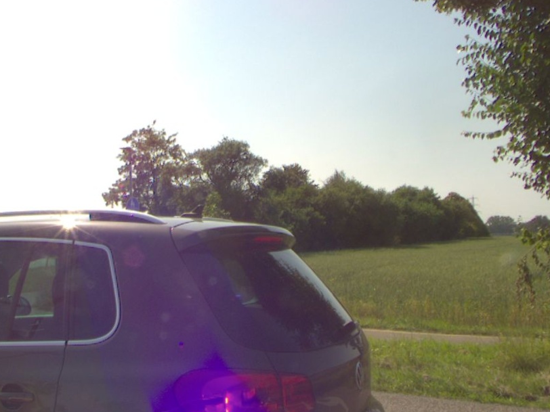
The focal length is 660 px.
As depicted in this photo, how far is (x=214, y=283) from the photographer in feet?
7.46

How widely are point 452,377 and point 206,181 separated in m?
42.2

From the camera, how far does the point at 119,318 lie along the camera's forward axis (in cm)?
233

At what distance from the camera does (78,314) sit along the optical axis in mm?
2402

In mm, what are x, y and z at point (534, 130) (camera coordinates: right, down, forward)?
(3140, -884, 9229)

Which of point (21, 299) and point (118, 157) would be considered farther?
point (118, 157)

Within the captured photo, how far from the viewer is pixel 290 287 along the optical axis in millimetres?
2670

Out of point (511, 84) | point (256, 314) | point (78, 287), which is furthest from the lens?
point (511, 84)

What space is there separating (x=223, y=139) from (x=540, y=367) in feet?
144

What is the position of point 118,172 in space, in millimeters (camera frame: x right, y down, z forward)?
(-17317, -3638, 71838)

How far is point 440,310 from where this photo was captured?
51.5 feet

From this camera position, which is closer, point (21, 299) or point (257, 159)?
point (21, 299)

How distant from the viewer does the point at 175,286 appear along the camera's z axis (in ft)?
7.59

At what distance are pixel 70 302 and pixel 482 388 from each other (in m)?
6.50

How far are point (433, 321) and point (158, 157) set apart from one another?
58.8 metres

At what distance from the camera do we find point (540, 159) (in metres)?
9.34

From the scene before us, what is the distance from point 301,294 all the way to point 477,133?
8.03 meters

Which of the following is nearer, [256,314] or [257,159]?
[256,314]

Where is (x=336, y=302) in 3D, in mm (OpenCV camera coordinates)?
(257, 412, 3011)

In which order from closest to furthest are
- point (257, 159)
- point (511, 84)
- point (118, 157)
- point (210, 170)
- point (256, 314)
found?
point (256, 314) → point (511, 84) → point (210, 170) → point (257, 159) → point (118, 157)

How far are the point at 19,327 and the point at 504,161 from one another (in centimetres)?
871

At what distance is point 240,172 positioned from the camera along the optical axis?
52.2m

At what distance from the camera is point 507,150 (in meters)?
9.60
